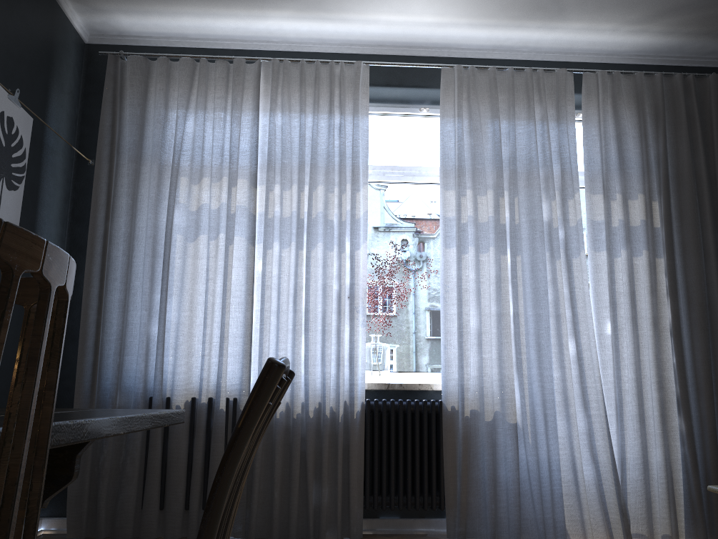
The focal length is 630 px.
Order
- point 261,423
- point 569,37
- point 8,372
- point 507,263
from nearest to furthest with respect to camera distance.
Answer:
point 261,423
point 8,372
point 507,263
point 569,37

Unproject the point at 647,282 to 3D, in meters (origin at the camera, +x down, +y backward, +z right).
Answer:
(0.08, -3.76, 1.71)

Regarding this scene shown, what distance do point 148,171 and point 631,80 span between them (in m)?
3.04

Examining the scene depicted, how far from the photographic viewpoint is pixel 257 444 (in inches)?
41.2

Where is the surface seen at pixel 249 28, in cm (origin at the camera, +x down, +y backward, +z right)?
(-150, -397, -68)

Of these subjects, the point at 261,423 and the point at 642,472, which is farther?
the point at 642,472

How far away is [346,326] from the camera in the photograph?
143 inches

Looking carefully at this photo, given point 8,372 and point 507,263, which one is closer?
point 8,372

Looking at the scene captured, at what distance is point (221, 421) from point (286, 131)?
1.71 metres

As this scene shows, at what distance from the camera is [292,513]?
335 cm

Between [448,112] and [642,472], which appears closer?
[642,472]

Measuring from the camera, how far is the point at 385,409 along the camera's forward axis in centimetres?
355

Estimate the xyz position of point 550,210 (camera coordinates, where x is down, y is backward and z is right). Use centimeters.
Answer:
(-35, -375, 113)

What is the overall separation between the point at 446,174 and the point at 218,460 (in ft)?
6.86

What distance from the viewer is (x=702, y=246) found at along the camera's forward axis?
3770 mm

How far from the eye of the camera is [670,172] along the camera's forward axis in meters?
3.90

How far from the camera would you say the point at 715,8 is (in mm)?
3710

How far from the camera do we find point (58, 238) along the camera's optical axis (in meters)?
3.70

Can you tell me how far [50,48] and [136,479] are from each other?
7.94 feet

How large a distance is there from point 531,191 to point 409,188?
810 mm

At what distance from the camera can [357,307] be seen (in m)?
3.60

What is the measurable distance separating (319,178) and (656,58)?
94.8 inches

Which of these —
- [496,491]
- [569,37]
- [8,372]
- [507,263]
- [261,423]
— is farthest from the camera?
[569,37]
